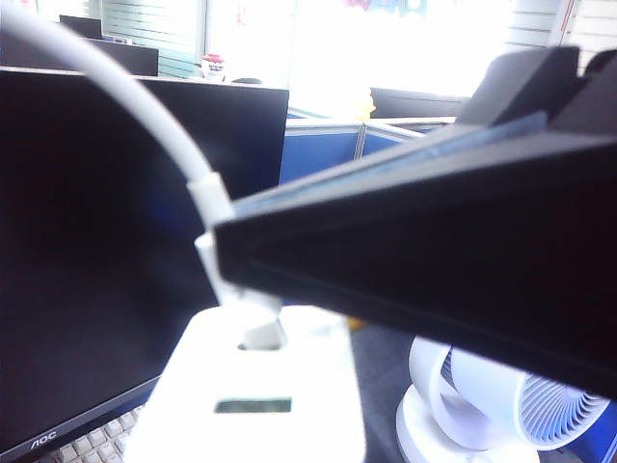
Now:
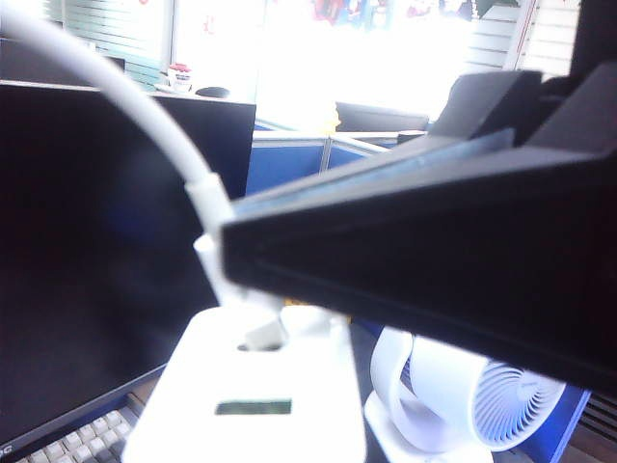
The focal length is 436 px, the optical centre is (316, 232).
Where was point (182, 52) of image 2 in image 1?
[216, 44]
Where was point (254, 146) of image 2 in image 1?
[286, 133]
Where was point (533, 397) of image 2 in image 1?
[585, 395]
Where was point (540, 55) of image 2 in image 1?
[586, 32]
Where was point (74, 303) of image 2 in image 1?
[111, 292]
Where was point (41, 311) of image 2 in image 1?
[79, 300]
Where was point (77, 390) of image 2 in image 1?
[115, 378]
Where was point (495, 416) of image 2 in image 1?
[543, 413]
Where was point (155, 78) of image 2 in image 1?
[189, 71]
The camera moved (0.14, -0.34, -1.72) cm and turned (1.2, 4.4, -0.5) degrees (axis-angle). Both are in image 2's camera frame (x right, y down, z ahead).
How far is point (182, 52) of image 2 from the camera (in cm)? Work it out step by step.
Match in image 1: (216, 44)
Lens distortion: small
With the camera's turn undone = (216, 44) rotated by (-1.2, -4.4, 0.5) degrees = (183, 50)
Shift in y = 50 - 52 = -2 px, too small to triangulate
Depth ~ 302.7 cm
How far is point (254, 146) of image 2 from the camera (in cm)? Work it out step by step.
Match in image 1: (286, 133)
Lens distortion: small
With the camera's turn undone = (286, 133) rotated by (-1.2, -4.4, 0.5) degrees = (253, 141)
Shift in y = 141 - 146 = -5 px, too small to triangulate
Depth ~ 76.9 cm
